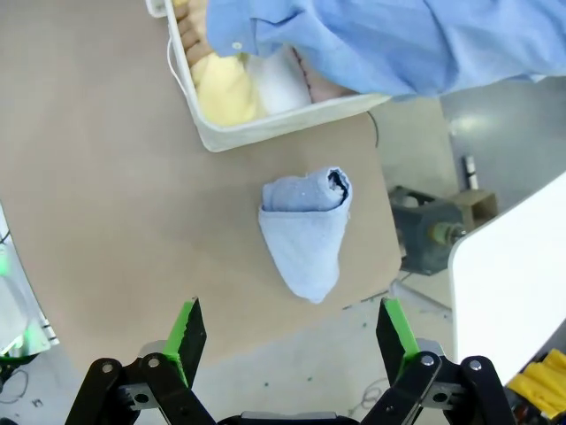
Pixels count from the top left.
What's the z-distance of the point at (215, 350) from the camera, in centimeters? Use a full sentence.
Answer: Seen from the camera, the point at (215, 350) lies at a depth of 47.9 cm.
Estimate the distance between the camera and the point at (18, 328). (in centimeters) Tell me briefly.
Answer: The depth of the point at (18, 328) is 46.2 cm.
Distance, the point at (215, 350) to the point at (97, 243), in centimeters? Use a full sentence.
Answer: The estimated distance from the point at (97, 243) to the point at (215, 350) is 24.5 cm.
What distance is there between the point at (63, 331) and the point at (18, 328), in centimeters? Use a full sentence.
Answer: As the crow flies, the point at (63, 331) to the point at (18, 328) is 20.1 cm.
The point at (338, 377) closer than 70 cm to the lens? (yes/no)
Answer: No.
